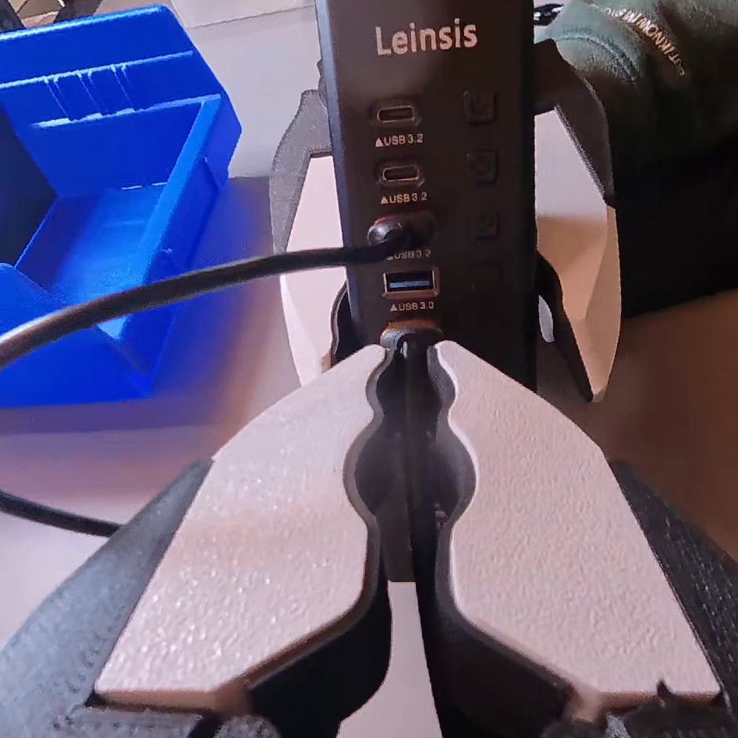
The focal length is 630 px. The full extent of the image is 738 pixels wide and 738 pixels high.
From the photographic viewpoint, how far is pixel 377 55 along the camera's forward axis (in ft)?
0.448

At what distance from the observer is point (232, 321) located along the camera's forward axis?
1.158 ft

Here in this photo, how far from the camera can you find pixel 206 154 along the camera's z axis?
1.232 feet

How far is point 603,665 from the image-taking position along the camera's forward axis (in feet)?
0.207

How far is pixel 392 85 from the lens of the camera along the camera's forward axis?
0.455ft

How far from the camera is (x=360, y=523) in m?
0.083

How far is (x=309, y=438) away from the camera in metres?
0.100

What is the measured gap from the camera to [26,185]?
1.463ft

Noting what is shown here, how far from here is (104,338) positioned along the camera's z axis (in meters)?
0.281
